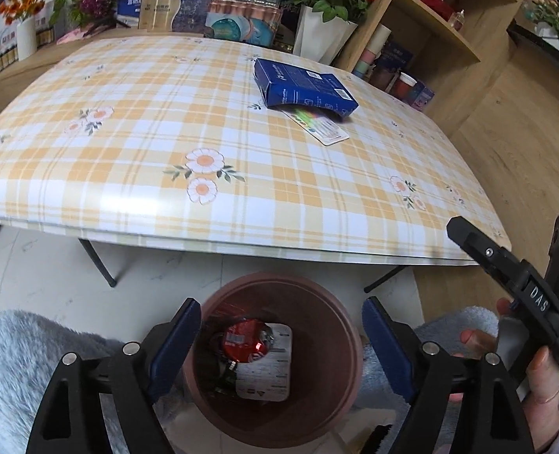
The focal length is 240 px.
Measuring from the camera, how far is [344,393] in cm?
28.9

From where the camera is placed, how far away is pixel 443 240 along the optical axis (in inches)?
11.60

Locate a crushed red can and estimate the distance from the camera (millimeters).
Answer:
(244, 340), 426 millimeters

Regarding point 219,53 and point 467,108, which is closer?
point 219,53

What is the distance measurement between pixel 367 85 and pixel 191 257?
744 mm

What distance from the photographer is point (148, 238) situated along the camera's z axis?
0.617 ft

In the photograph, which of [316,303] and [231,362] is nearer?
[316,303]

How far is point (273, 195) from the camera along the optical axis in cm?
22.4

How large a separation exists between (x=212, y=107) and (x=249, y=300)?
0.318 m

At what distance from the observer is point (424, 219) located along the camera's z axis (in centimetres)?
29.5

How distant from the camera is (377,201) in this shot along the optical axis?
0.275 m

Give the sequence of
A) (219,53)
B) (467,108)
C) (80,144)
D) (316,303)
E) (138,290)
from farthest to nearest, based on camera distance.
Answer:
(467,108) → (138,290) → (219,53) → (316,303) → (80,144)

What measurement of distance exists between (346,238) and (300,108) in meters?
0.224

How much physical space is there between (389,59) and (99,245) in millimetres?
1266

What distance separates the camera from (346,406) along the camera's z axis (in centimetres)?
26.7

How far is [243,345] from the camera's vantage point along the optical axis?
1.379ft

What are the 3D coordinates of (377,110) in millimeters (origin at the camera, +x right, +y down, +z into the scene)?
(224, -269, 477)

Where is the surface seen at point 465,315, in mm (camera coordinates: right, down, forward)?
(286, 133, 269)

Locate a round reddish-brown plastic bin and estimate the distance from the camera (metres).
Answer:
(277,365), 0.427 metres
